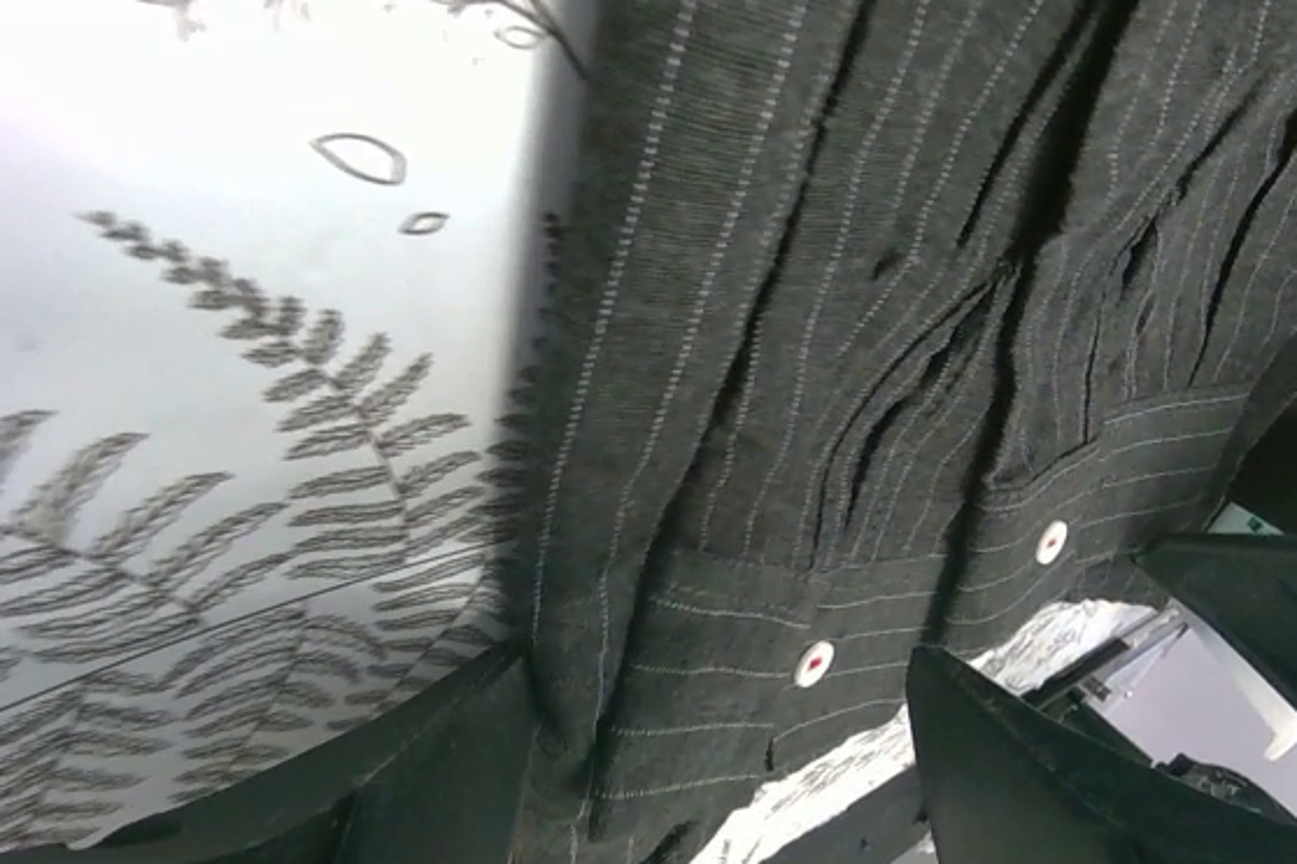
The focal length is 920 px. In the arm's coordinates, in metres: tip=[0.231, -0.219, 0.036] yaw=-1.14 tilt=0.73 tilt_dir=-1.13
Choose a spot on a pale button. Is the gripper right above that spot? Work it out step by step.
Pale button: at (816, 662)
Spot straight below the gripper: (696, 642)
Offset right in the picture ≈ 0.035 m
Offset up in the picture ≈ -0.042 m
Picture right, in the arm's axes = (cos(yaw), sin(yaw)) = (cos(-1.14), sin(-1.14)) = (0.418, -0.909)
Picture up, in the arm's axes = (-sin(yaw), cos(yaw)) = (0.909, 0.418)
Move = offset right * picture right + offset up * picture up = 0.035 * (0.418, -0.909) + (-0.042) * (0.909, 0.418) = (-0.024, -0.049) m
Goal = tip + move = (0.231, -0.219) + (-0.024, -0.049) = (0.207, -0.268) m
Length of the move = sqrt((-0.024)^2 + (-0.049)^2) = 0.055 m
Lined up (within 0.02 m)? 0.055 >= 0.02, so no
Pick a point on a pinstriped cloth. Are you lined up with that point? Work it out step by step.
Pinstriped cloth: at (939, 271)
Spot straight below the gripper: (696, 642)
Offset right in the picture ≈ 0.057 m
Offset up in the picture ≈ 0.044 m
Picture right, in the arm's axes = (cos(yaw), sin(yaw)) = (cos(-1.14), sin(-1.14)) = (0.418, -0.909)
Picture up, in the arm's axes = (-sin(yaw), cos(yaw)) = (0.909, 0.418)
Move = offset right * picture right + offset up * picture up = 0.057 * (0.418, -0.909) + 0.044 * (0.909, 0.418) = (0.064, -0.033) m
Goal = tip + move = (0.231, -0.219) + (0.064, -0.033) = (0.295, -0.252) m
Length of the move = sqrt(0.064^2 + (-0.033)^2) = 0.072 m
Lined up (within 0.02 m)? 0.072 >= 0.02, so no
